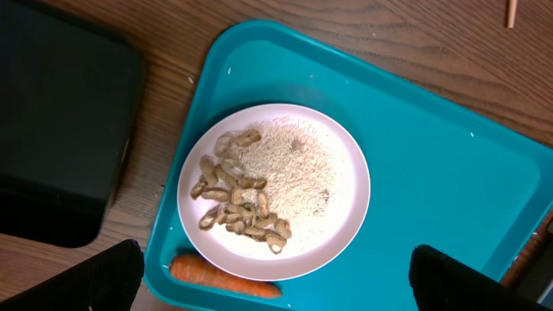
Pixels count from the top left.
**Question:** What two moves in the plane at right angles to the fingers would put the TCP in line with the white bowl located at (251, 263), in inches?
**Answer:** left by 1.1 inches, down by 6.3 inches

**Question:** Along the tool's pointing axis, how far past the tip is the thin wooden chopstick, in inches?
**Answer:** 9.1 inches

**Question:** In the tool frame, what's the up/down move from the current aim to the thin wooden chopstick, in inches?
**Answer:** up by 3.1 inches

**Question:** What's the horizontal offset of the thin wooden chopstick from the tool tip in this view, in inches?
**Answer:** right by 8.9 inches

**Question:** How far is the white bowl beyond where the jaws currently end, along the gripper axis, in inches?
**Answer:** 5.8 inches

